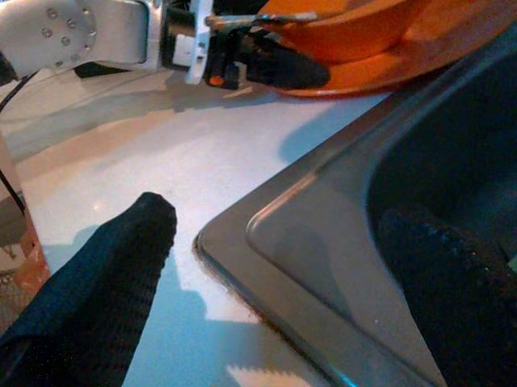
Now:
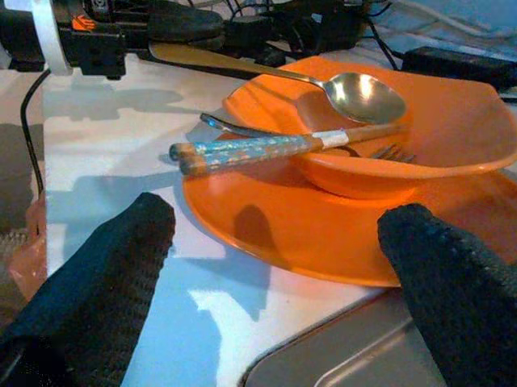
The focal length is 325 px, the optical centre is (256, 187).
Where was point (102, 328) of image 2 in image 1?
on the gripper
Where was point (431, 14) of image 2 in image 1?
out of view
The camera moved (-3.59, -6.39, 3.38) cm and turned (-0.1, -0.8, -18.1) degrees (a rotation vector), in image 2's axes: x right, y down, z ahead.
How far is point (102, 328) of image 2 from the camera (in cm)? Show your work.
In image 1: it moves with the camera, so can't triangulate
Estimated depth ≈ 6.2 cm
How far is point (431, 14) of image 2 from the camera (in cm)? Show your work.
In image 1: out of view, so can't triangulate
Estimated depth ≈ 48.2 cm
